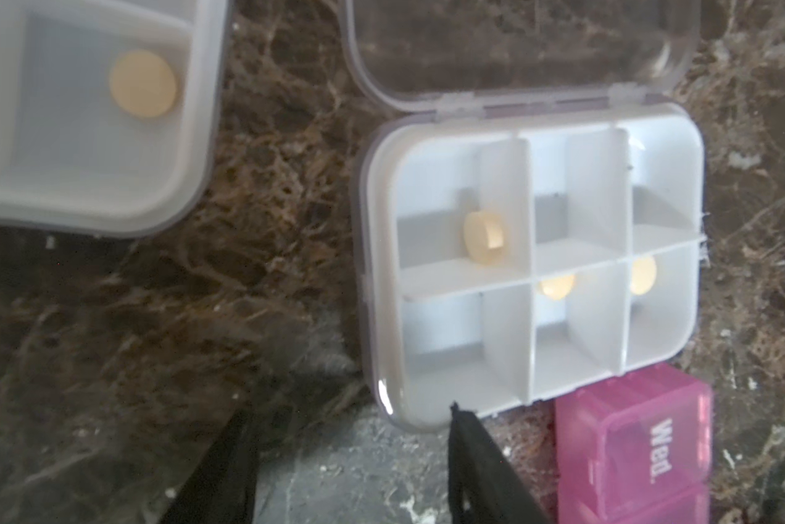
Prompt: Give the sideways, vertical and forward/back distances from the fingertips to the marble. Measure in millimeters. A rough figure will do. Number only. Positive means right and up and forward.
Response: (-68, +21, -4)

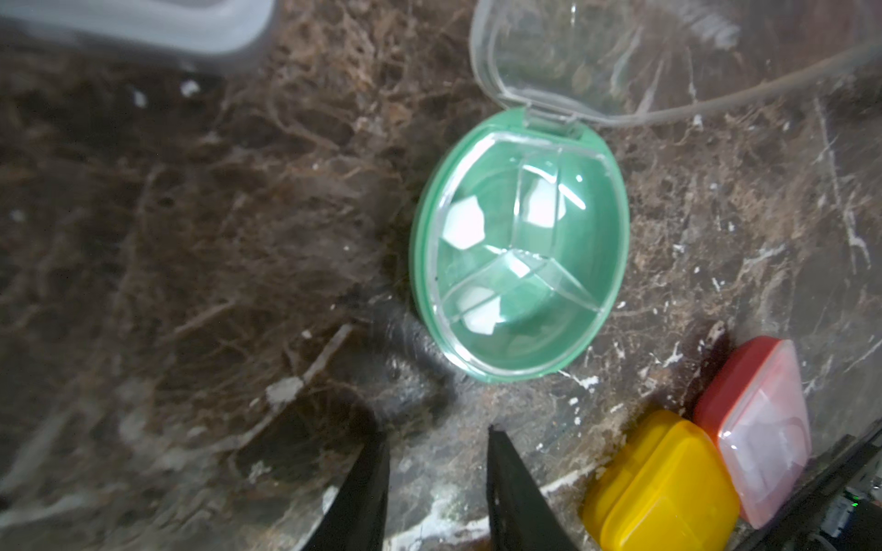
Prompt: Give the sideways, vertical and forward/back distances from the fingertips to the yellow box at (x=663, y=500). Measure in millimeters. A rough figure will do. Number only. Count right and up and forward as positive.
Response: (+101, -57, +18)

